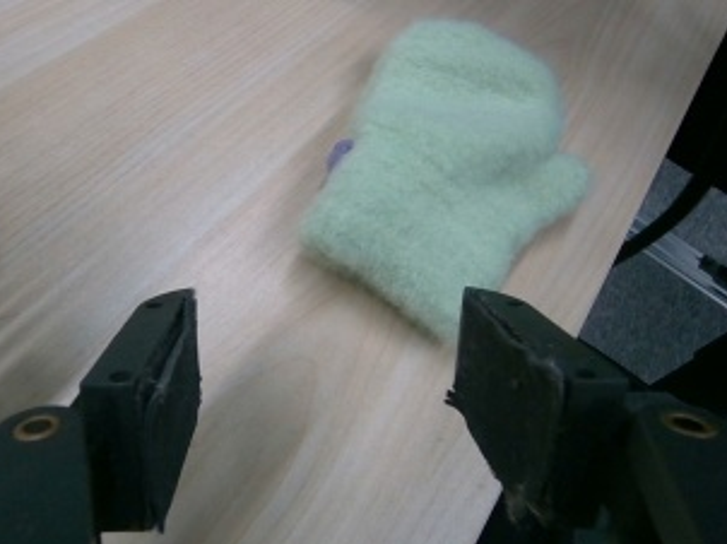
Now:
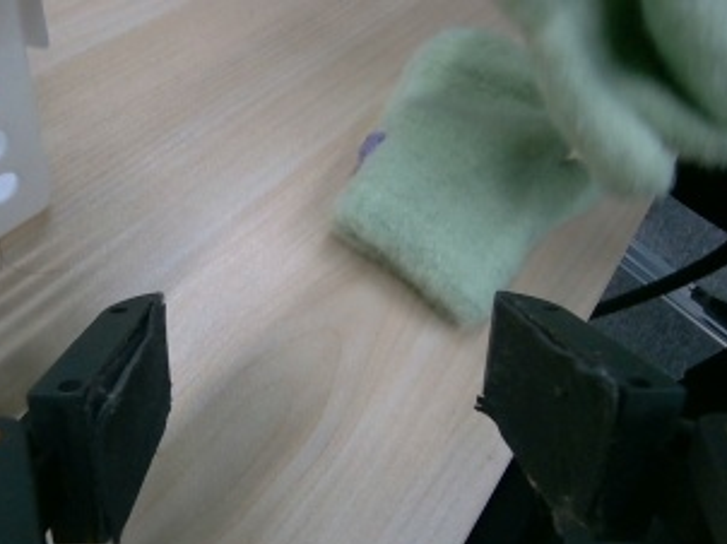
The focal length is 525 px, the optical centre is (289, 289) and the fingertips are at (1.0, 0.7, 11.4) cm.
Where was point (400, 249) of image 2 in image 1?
[373, 267]
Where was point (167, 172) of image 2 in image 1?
[122, 198]
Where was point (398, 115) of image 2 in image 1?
[367, 121]
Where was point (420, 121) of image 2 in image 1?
[389, 126]
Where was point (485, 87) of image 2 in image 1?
[460, 83]
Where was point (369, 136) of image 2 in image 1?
[337, 144]
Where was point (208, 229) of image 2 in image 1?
[168, 259]
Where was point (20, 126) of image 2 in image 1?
out of view
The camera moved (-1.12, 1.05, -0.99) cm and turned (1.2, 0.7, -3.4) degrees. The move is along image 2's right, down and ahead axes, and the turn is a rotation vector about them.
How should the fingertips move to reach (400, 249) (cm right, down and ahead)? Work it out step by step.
Match in image 1: (373, 267)
Lens distortion: small
With the camera's turn undone = (373, 267) rotated by (-1.2, -0.7, 3.4) degrees = (367, 283)
Disparity in y = 283 - 249 = 34 px
Pixels from centre = 283 - 289 = -6 px
Depth = (focal length * move down - pixels from centre * move ahead) / disparity = (525 * 1.05 - (-6) * (-0.99)) / 34 = (551.25 - 5.94) / 34 = 545.31 / 34 = 16.0 cm
Right of the camera = (x - centre x) * depth / focal length = (400 - 289) * 16.0 / 525 = 3.4 cm
Down from the camera = (y - centre y) * depth / focal length = (249 - 289) * 16.0 / 525 = -1.2 cm
Offset = (right, down, depth) - fingertips = (3.4, -1.2, 16.0) - (1.0, 0.7, 11.4) = (2.4, -1.9, 4.6) cm
Would the fingertips close on that exact spot? no
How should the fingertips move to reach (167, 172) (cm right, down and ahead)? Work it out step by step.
Match in image 1: (122, 198)
Lens distortion: small
With the camera's turn undone = (122, 198) rotated by (-1.2, -0.7, 3.4) degrees = (121, 199)
Disparity in x = 121 - 167 = -46 px
Pixels from centre = 121 - 289 = -168 px
Depth = (focal length * move right - pixels from centre * move ahead) / disparity = (525 * (-1.12) - (-168) * (-0.99)) / (-46) = (-588 - 166.32) / (-46) = -754.32 / (-46) = 16.4 cm
Right of the camera = (x - centre x) * depth / focal length = (167 - 289) * 16.4 / 525 = -3.8 cm
Down from the camera = (y - centre y) * depth / focal length = (172 - 289) * 16.4 / 525 = -3.7 cm
Offset = (right, down, depth) - fingertips = (-3.8, -3.7, 16.4) - (1.0, 0.7, 11.4) = (-4.8, -4.4, 5.0) cm
Would the fingertips close on that exact spot? no
